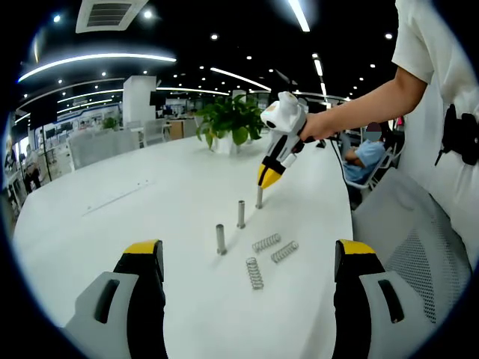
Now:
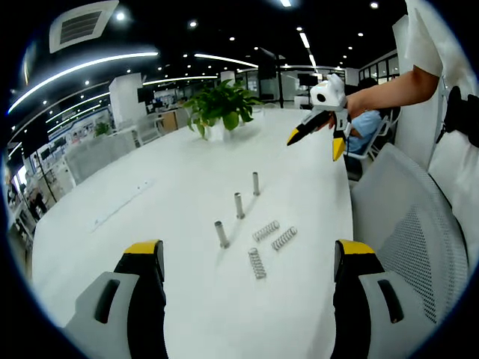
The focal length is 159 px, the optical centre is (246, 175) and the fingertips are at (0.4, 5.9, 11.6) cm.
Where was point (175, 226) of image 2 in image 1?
[173, 226]
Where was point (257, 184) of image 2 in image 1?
[261, 197]
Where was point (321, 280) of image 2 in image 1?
[318, 289]
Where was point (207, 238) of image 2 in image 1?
[205, 242]
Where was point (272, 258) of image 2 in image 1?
[271, 270]
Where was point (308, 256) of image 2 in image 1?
[308, 270]
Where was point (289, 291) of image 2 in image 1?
[286, 303]
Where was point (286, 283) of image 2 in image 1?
[284, 295]
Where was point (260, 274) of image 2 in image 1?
[257, 285]
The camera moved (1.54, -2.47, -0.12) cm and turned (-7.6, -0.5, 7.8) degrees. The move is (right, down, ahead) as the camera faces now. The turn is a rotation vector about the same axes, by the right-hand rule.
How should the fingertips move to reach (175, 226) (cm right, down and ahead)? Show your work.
Match in image 1: (173, 226)
Lens distortion: too large to triangulate
Estimated depth ≈ 30.3 cm
Right of the camera ≈ -15.1 cm
Down from the camera ≈ 11.0 cm
Offset = (right, down, depth) - fingertips = (-15.1, 11.0, 30.3) - (0.4, 5.9, 11.6) = (-15.5, 5.1, 18.7) cm
Between the fingers? no
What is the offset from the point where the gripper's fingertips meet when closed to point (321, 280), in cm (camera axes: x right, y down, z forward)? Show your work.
Match in image 1: (318, 289)
Lens distortion: too large to triangulate
Estimated depth ≈ 17.6 cm
Right of the camera ≈ 11.1 cm
Down from the camera ≈ 15.6 cm
Offset = (right, down, depth) - fingertips = (11.1, 15.6, 17.6) - (0.4, 5.9, 11.6) = (10.7, 9.7, 6.0) cm
Between the fingers? no
